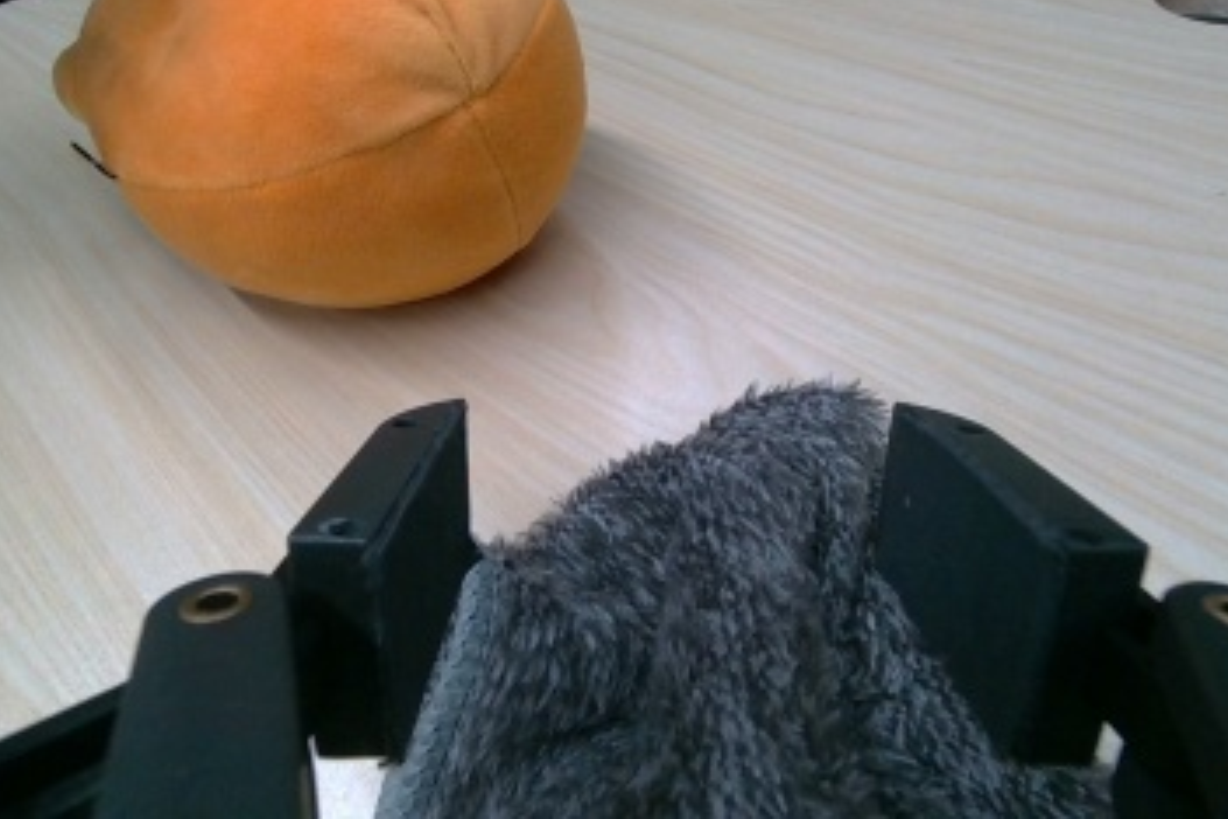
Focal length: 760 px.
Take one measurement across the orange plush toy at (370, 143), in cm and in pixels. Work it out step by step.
Physical span ≈ 12.3 cm
Edges: (96, 143), (579, 143)
Span in the image = 579 − 96 = 483 px
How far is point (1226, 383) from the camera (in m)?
0.178
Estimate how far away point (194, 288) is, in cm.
25.0
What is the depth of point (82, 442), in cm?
21.0
